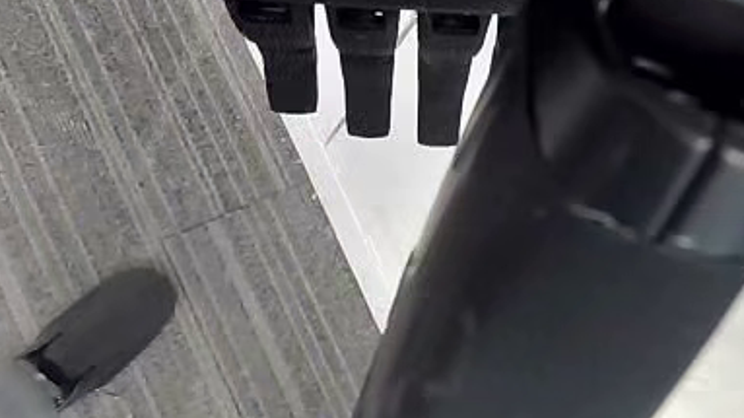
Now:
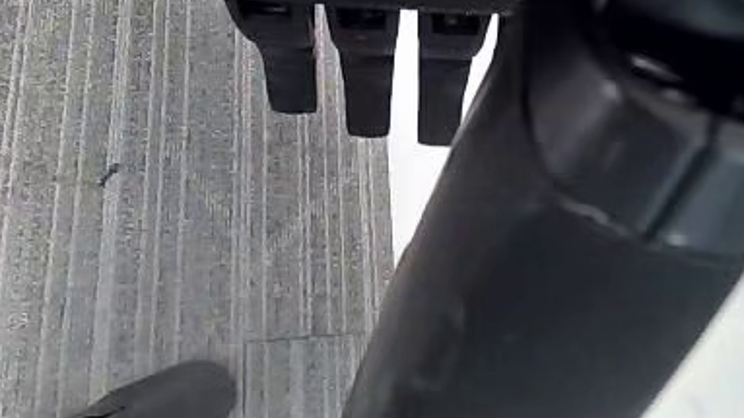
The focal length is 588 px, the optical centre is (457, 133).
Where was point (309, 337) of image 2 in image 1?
[224, 214]
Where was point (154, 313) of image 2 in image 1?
[53, 245]
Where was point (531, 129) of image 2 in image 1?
on the gripper
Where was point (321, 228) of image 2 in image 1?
[192, 110]
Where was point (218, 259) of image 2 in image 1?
[97, 173]
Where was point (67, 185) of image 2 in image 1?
out of view
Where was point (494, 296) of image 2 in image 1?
on the gripper
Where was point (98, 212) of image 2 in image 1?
out of view
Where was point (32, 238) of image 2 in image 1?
out of view
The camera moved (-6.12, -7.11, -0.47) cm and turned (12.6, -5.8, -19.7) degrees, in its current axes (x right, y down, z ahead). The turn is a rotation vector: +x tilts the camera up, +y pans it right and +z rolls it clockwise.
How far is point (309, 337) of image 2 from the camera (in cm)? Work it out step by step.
Same point in image 1: (224, 214)
Lens distortion: small
With the camera's turn undone = (224, 214) rotated by (-12.6, 5.8, 19.7) degrees = (246, 268)
Shift in y = 268 - 337 = -69 px
Pixels from centre = 268 - 133 = 135 px
Depth = (focal length * move down - pixels from centre * move ahead) / shift = (588 * (-7.11) - 135 * (-0.47)) / (-69) = (-4180.68 - (-63.45)) / (-69) = -4117.23 / (-69) = 59.7 cm
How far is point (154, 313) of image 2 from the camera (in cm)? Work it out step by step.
Same point in image 1: (53, 245)
Lens distortion: small
With the camera's turn undone = (53, 245) rotated by (-12.6, 5.8, 19.7) degrees = (86, 238)
Shift in y = 238 - 313 = -75 px
Pixels from centre = 238 - 133 = 105 px
Depth = (focal length * move down - pixels from centre * move ahead) / shift = (588 * (-7.11) - 105 * (-0.47)) / (-75) = (-4180.68 - (-49.35)) / (-75) = -4131.33 / (-75) = 55.1 cm
